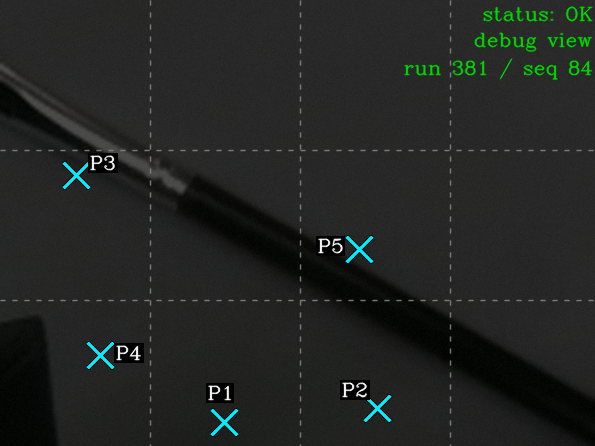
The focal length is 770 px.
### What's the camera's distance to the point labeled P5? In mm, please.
138 mm.

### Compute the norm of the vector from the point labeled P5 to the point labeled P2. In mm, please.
28 mm.

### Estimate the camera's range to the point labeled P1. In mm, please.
130 mm.

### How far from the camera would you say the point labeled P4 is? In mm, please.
131 mm.

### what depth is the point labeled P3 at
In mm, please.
139 mm.

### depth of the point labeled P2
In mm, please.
132 mm.

